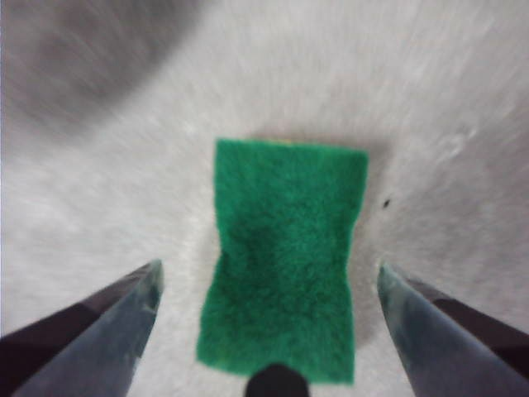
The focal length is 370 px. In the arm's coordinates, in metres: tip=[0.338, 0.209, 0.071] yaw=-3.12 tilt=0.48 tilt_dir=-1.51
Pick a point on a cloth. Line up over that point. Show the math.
Cloth: at (285, 277)
Going straight down, the gripper lands at: (271, 264)
Gap right in the picture ≈ 0.006 m
Gap up in the picture ≈ -0.006 m
Picture right, in the arm's axes = (cos(yaw), sin(yaw)) = (cos(-3.12), sin(-3.12)) = (-1.000, -0.022)
Picture up, in the arm's axes = (-sin(yaw), cos(yaw)) = (0.022, -1.000)
Move = gap right · picture right + gap up · picture up = 0.006 · (-1.000, -0.022) + (-0.006) · (0.022, -1.000) = (-0.006, 0.006) m
New position = tip + move = (0.338, 0.209) + (-0.006, 0.006) = (0.332, 0.215) m
Distance to move = √((-0.006)² + 0.006²) = 0.008 m
Lined up before moving (within 0.02 m)? 0.008 < 0.02, so yes
